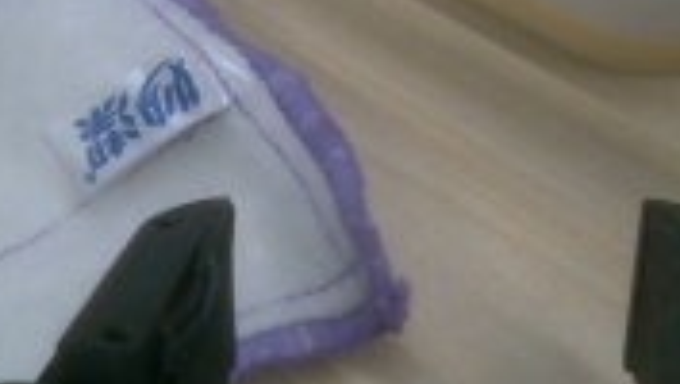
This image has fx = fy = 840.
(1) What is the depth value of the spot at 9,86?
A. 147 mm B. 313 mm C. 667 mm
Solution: A
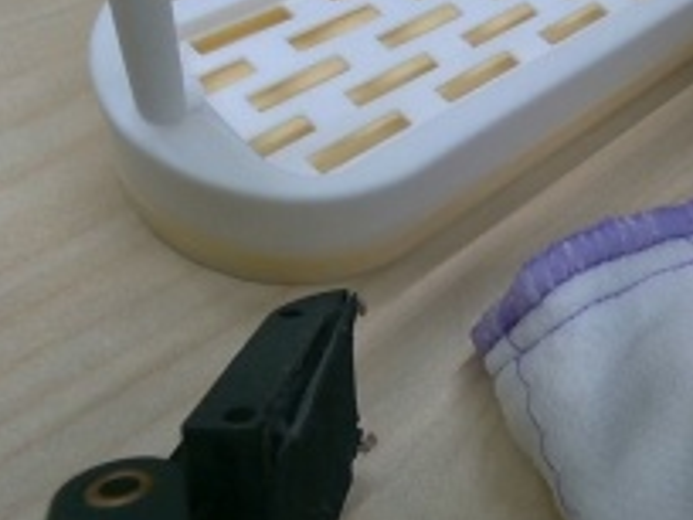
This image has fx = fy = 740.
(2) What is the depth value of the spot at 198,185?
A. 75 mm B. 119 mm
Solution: B
